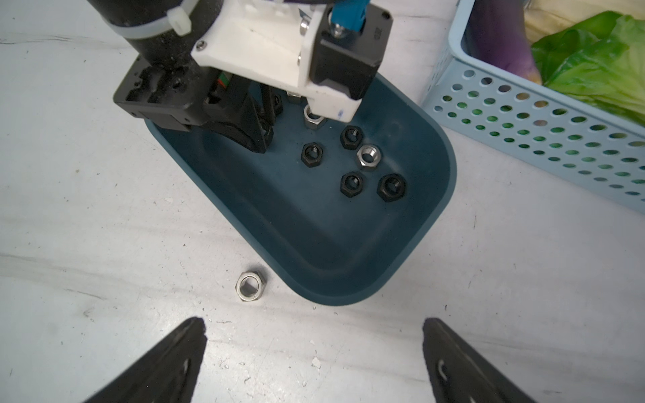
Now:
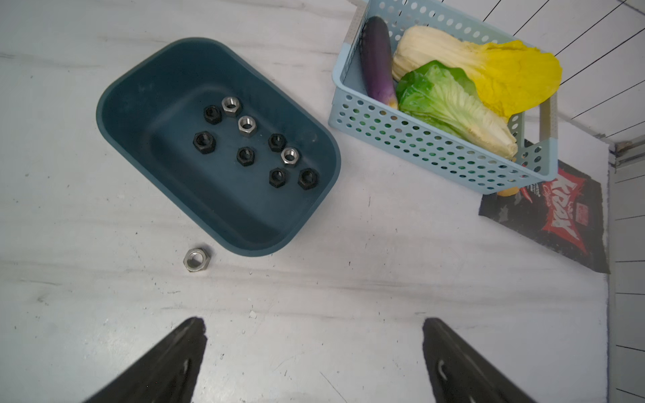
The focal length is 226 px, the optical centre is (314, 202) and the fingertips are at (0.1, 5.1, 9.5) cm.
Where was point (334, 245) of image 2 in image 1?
[424, 281]
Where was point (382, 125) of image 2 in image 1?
[513, 115]
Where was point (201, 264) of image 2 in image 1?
[256, 291]
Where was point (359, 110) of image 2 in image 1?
[480, 93]
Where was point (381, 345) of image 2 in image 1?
out of view
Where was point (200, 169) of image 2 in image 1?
[257, 169]
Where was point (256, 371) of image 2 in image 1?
out of view
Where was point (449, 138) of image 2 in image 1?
[643, 136]
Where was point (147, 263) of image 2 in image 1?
[195, 283]
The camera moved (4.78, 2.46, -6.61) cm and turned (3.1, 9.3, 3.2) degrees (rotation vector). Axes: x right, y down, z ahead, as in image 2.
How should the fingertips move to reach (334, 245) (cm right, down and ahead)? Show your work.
In image 1: (424, 281)
Lens distortion: small
Corrected for the turn = (424, 281) rotated by (-3.1, -9.3, -3.2) degrees = (387, 284)
Parallax in x = 387 - 334 = 53 px
Pixels from centre = 387 - 314 = 73 px
Depth = (focal length * move right - pixels from centre * move ahead) / parallax = (226 * 4.78 - 73 * (-6.61)) / 53 = (1080.28 - (-482.53)) / 53 = 1562.81 / 53 = 29.5 cm
Right of the camera ~ 2.6 cm
Down from the camera ~ 5.3 cm
From the fingertips = (right, down, depth) - fingertips = (2.6, 5.3, 29.5) - (0.1, 5.1, 9.5) = (2.5, 0.2, 20.0) cm
Between the fingers? no
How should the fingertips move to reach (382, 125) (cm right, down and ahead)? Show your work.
In image 1: (513, 115)
Lens distortion: small
Corrected for the turn = (513, 115) rotated by (-3.1, -9.3, -3.2) degrees = (449, 129)
Parallax in x = 449 - 382 = 67 px
Pixels from centre = 449 - 314 = 135 px
Depth = (focal length * move right - pixels from centre * move ahead) / parallax = (226 * 4.78 - 135 * (-6.61)) / 67 = (1080.28 - (-892.35)) / 67 = 1972.63 / 67 = 29.4 cm
Right of the camera ~ 8.9 cm
Down from the camera ~ -9.3 cm
From the fingertips = (right, down, depth) - fingertips = (8.9, -9.3, 29.4) - (0.1, 5.1, 9.5) = (8.8, -14.4, 19.9) cm
Between the fingers? no
